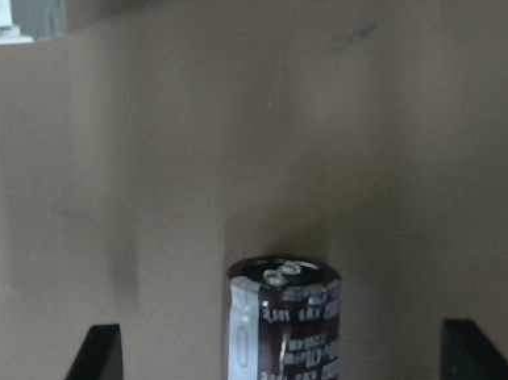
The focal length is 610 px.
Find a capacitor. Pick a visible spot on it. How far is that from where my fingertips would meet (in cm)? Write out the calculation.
Where the fingertips would meet: pixel (277, 344), depth ≈ 16.0 cm
Capacitor: pixel (283, 297), depth ≈ 14.8 cm
Forward = object depth - fingertip depth = 14.8 - 16.0 = -1.2 cm
Right of the fingertips ≈ 0.1 cm
Down from the fingertips ≈ -1.6 cm
Distance = √(forward² + right² + down²) = √((-1.2)² + 0.1² + (-1.6)²) = 2.0 cm
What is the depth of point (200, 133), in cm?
17.3
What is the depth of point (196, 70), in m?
0.17
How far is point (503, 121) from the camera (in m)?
0.17
